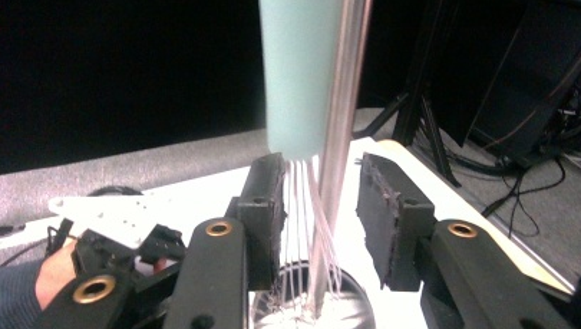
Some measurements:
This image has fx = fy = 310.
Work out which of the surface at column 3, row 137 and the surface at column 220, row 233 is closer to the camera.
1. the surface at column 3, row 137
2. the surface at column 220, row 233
2. the surface at column 220, row 233
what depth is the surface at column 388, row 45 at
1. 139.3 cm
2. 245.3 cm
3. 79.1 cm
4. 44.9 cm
1. 139.3 cm
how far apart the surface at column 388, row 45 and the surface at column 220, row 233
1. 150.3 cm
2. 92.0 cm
1. 150.3 cm
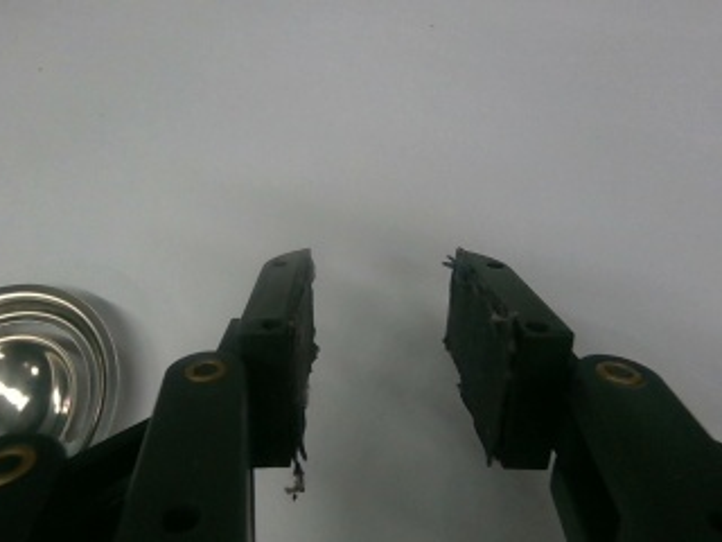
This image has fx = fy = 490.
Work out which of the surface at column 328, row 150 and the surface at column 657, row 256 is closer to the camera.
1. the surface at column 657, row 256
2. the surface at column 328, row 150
1. the surface at column 657, row 256
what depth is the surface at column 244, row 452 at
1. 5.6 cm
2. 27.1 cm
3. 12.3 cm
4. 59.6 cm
1. 5.6 cm
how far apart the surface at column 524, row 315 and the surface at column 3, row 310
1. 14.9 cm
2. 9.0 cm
1. 14.9 cm
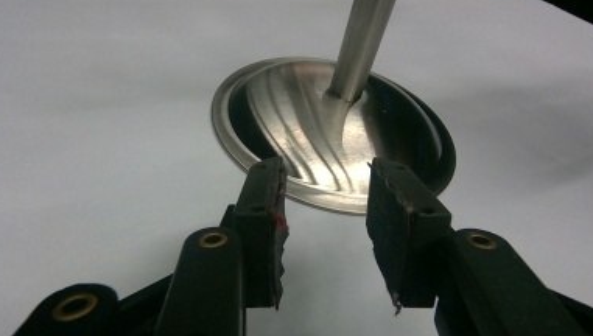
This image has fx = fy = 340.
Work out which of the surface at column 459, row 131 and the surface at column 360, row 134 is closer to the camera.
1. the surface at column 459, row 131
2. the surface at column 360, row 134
2. the surface at column 360, row 134
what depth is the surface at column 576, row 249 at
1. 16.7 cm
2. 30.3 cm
1. 16.7 cm
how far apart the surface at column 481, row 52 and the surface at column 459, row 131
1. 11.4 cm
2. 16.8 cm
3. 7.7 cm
2. 16.8 cm
